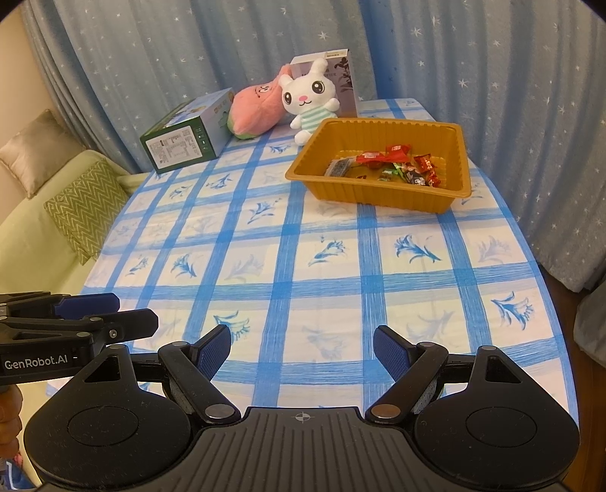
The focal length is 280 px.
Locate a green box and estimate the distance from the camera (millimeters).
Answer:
[186, 133], 615 millimeters

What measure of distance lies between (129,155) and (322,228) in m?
1.43

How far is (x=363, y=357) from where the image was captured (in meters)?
0.29

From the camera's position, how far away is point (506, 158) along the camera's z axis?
0.71 m

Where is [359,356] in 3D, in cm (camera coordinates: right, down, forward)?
(6.1, 10.2, 28.9)

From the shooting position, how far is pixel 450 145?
439 millimetres

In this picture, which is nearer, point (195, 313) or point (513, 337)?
point (513, 337)

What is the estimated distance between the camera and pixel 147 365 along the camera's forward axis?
8.1cm

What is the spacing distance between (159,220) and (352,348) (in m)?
0.48

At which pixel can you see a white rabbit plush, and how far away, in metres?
(311, 102), 0.533 metres

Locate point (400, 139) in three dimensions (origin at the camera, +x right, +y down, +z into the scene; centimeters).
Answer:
(18.7, -23.5, 48.4)

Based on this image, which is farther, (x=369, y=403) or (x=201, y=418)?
(x=369, y=403)

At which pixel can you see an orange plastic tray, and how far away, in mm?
(379, 195), 401 mm

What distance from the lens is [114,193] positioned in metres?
1.17

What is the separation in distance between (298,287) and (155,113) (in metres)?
1.19

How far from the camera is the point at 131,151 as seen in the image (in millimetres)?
1272

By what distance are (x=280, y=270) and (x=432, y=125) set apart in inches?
14.94

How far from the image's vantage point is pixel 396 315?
0.31 metres

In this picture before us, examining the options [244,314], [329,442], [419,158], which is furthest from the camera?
[419,158]

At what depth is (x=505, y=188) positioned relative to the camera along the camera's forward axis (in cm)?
80.9

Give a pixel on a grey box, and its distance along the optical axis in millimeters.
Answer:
(341, 83), 556 millimeters

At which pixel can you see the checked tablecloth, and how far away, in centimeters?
(288, 250), 41.4 centimeters

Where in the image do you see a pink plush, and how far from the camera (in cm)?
[258, 110], 62.7 cm
